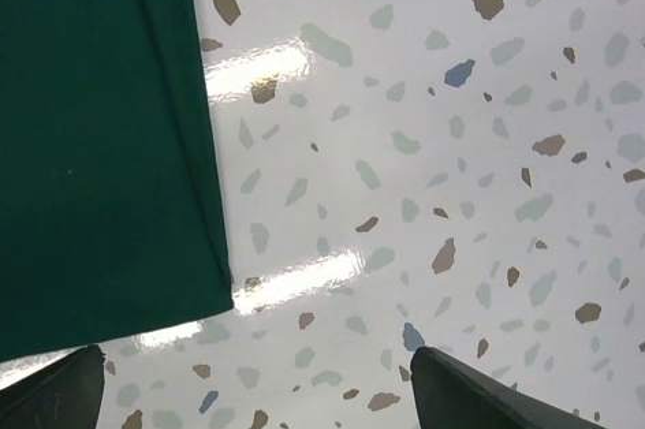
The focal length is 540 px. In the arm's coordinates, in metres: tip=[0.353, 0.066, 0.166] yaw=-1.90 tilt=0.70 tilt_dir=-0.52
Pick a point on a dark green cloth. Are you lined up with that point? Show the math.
Dark green cloth: at (19, 198)
Spot straight below the gripper: (216, 276)
Offset right in the image ≈ -0.099 m
Offset up in the image ≈ 0.043 m
Image right, in the arm's axes = (cos(yaw), sin(yaw)) = (cos(-1.90), sin(-1.90)) = (-0.323, -0.946)
Image up, in the arm's axes = (-sin(yaw), cos(yaw)) = (0.946, -0.323)
Move = offset right · image right + offset up · image up = -0.099 · (-0.323, -0.946) + 0.043 · (0.946, -0.323) = (0.073, 0.080) m
New position = tip + move = (0.353, 0.066) + (0.073, 0.080) = (0.426, 0.146) m
Length of the move = √(0.073² + 0.080²) = 0.108 m
Lined up (within 0.02 m)? 0.108 ≥ 0.02, so no
